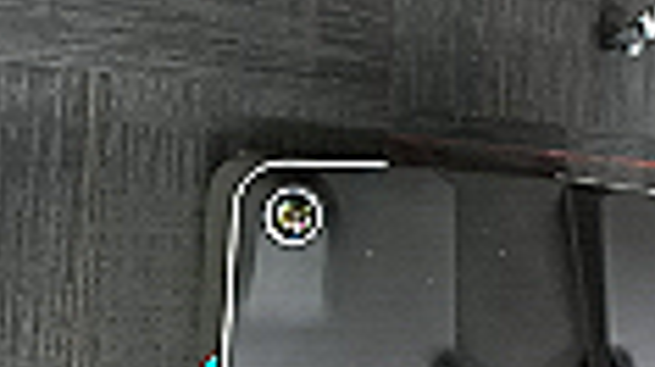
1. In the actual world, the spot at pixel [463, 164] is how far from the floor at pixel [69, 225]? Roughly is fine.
60 cm
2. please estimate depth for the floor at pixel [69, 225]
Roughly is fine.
68 cm
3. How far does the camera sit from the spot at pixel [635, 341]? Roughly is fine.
54 cm
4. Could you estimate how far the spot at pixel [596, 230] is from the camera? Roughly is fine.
57 cm
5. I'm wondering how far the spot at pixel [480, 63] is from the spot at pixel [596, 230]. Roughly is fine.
39 cm
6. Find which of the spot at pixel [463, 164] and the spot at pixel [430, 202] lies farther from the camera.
the spot at pixel [463, 164]
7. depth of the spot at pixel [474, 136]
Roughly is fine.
84 cm
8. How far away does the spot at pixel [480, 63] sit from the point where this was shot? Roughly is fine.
85 cm
